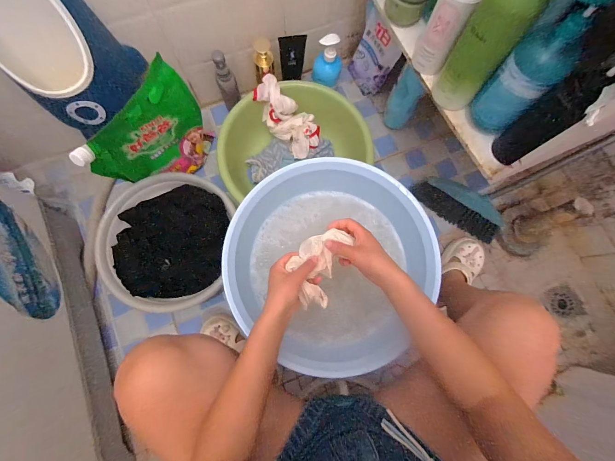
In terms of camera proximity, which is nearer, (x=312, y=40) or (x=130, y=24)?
(x=130, y=24)

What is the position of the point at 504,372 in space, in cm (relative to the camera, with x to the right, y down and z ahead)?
(28.6, 20.7, 39.2)

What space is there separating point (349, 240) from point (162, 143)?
556mm

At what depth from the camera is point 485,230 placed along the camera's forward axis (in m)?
0.838

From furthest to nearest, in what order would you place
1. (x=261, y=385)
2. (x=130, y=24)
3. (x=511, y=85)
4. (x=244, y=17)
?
(x=244, y=17) > (x=130, y=24) > (x=511, y=85) > (x=261, y=385)

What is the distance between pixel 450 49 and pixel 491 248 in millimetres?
624

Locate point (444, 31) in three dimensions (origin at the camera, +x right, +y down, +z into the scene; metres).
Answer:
(0.242, -0.351, 0.476)

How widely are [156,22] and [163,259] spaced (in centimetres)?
56.6

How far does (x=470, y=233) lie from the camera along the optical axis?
33.35 inches

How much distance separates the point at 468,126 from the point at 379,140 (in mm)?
395

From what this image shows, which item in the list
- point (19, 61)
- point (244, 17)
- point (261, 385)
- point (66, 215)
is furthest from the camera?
point (66, 215)

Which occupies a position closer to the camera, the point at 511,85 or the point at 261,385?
the point at 261,385

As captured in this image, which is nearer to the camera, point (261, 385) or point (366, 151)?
point (261, 385)

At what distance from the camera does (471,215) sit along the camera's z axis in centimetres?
82.2

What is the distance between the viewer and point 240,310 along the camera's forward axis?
0.481 metres

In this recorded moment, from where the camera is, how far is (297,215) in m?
0.600

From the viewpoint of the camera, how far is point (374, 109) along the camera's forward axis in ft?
3.013

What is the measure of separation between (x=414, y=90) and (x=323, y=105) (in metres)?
0.269

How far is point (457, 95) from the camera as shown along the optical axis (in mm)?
507

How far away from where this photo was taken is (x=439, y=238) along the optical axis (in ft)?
2.803

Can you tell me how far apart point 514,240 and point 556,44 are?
633 millimetres

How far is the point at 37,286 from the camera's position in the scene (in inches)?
21.88

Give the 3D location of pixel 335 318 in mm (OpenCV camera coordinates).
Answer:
(58, 182, 556)
